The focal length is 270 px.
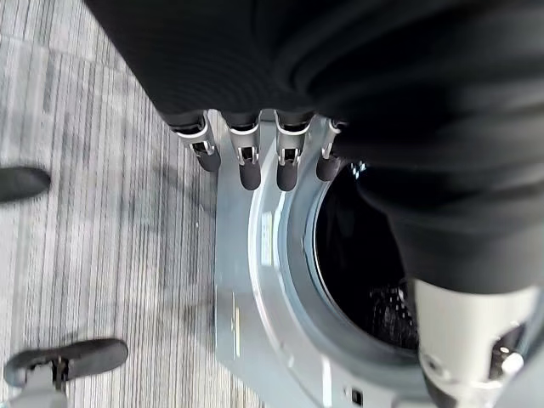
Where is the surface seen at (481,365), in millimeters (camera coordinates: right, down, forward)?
(51, 37, 67)

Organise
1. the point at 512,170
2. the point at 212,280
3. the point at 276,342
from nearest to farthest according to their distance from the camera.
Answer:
the point at 512,170 → the point at 276,342 → the point at 212,280

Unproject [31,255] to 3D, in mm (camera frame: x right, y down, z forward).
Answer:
(-423, 62, 456)

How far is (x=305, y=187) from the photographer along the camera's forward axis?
405mm

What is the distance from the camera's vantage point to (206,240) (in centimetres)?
61.4

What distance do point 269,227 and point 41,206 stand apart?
0.408 meters

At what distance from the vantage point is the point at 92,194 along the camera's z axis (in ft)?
1.656

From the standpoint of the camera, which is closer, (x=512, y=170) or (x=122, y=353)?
(x=512, y=170)

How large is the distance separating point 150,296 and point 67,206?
0.742 ft

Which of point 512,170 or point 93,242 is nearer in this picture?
point 512,170

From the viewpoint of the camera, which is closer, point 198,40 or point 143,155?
point 198,40

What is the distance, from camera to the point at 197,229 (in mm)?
604

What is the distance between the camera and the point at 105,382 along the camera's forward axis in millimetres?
508

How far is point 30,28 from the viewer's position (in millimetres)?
463

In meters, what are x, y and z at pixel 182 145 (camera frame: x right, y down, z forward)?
(-0.213, -0.163, 0.591)

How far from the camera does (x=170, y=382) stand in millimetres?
569

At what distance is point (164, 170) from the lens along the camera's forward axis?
571 millimetres

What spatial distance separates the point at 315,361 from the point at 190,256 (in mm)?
371

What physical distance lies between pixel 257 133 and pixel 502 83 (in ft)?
0.412

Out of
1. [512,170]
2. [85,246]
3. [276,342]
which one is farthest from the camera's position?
[85,246]

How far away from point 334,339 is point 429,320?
0.946ft

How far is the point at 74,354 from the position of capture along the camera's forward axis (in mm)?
471

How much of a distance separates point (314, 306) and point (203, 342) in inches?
14.18
